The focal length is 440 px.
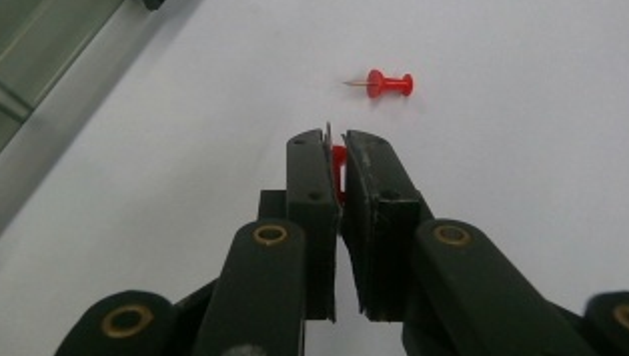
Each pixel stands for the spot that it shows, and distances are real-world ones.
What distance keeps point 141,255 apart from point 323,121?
2.60 inches

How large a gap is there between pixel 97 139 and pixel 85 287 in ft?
0.135

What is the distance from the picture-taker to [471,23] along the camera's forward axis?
5.99 inches

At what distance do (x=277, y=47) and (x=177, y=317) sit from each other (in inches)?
3.90

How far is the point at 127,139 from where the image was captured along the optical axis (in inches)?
4.80

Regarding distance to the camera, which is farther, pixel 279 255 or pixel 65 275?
pixel 65 275

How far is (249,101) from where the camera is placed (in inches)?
5.17

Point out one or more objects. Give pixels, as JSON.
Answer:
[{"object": "small red plastic push pin", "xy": [339, 169]}]

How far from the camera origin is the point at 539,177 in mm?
147

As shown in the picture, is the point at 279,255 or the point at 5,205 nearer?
the point at 279,255

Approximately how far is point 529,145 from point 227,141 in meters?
0.100

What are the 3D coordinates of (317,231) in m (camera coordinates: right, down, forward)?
(0.000, 0.009, 0.075)

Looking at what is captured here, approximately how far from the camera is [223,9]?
5.30 inches

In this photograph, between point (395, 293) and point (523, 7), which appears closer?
point (395, 293)

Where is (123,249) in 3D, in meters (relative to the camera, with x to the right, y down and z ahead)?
(-0.053, 0.020, 0.117)

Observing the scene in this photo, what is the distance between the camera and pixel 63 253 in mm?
114

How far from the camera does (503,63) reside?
152mm

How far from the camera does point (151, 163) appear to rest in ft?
0.401
